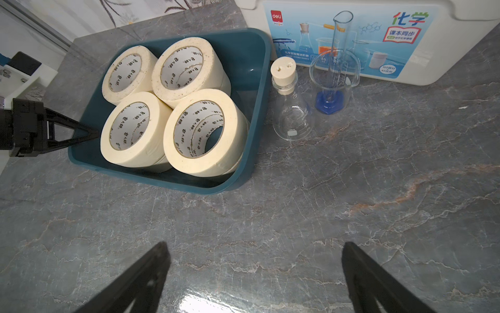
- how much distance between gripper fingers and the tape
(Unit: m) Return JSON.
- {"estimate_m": 0.227}
